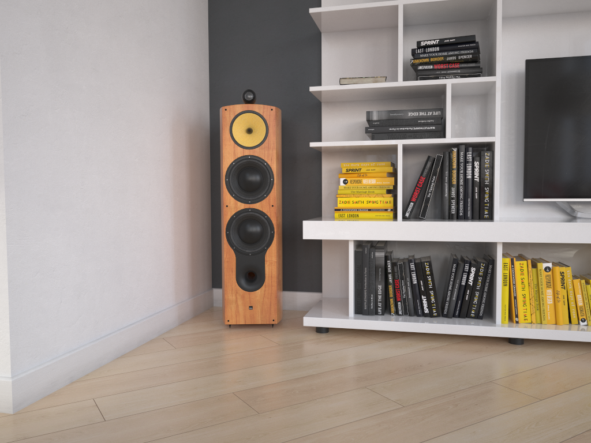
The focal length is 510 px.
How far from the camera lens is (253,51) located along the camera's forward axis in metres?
2.71

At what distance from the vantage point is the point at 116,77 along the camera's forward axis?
193 cm

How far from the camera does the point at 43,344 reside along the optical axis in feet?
5.15

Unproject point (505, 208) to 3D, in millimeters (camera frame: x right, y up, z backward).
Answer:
(1001, 62, -2435)

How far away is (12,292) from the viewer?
1449mm

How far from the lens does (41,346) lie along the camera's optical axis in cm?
156

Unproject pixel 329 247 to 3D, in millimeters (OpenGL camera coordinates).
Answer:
(177, -133, -2643)

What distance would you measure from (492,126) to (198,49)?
1.50 meters

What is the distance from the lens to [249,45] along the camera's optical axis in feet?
8.91

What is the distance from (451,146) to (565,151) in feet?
1.58

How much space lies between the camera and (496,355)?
76.3 inches

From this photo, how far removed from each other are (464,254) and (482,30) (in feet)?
3.50

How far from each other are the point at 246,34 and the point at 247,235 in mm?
1130

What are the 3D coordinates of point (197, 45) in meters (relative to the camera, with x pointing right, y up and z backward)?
(-0.50, 0.90, -2.63)

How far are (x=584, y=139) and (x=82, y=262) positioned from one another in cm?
210

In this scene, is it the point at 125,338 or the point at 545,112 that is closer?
the point at 125,338

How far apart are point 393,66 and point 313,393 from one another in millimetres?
1662

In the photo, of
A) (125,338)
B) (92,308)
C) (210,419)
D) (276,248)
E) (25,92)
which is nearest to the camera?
(210,419)

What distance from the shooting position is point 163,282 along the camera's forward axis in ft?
7.53

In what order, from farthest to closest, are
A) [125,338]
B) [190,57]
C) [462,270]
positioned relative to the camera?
[190,57] → [462,270] → [125,338]

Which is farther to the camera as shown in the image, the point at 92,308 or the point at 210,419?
the point at 92,308

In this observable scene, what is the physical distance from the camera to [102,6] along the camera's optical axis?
6.06 feet

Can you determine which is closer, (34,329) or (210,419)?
(210,419)
